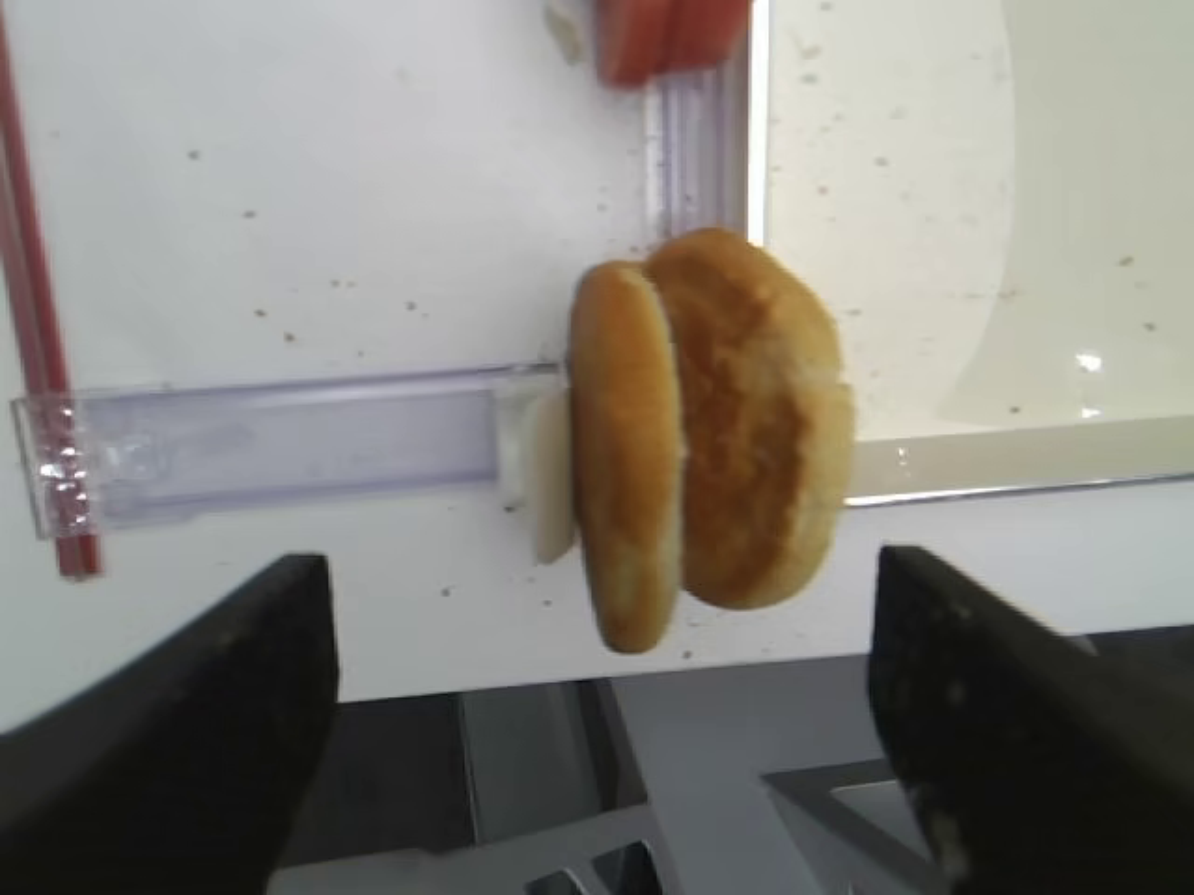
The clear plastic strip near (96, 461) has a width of 33 millimeters.
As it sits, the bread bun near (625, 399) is 91 millimeters tall.
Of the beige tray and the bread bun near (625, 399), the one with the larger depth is the beige tray.
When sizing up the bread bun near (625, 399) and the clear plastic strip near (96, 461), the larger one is the clear plastic strip.
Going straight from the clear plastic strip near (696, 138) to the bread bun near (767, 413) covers 90 millimeters.
